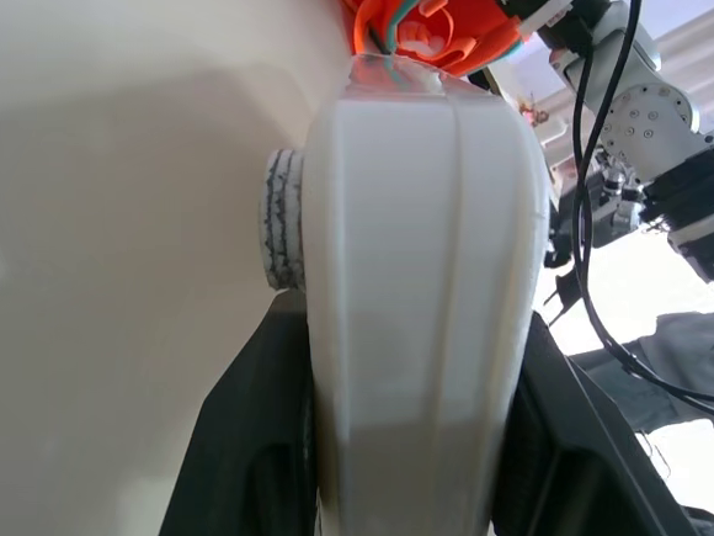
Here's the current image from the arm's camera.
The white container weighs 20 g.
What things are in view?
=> In view are a white container with a ridged cap, dark gripper fingers, an orange item with teal edges, a grey robot arm, black cables and a pale surface.
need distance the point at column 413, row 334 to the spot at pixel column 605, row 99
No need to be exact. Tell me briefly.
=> Just about 0.32 m.
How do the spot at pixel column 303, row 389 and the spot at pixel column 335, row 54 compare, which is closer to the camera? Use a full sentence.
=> The spot at pixel column 303, row 389 is nearer the lens.
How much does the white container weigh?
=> The white container weighs 20 g.
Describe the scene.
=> A dark gripper holds a white container with a ridged, grey-streaked cap beside a pale, smooth surface. An orange item with teal edges is partly visible beyond it. A grey robot arm and black cables are on the right against a bright background.
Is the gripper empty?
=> No, the gripper is holding a white container.
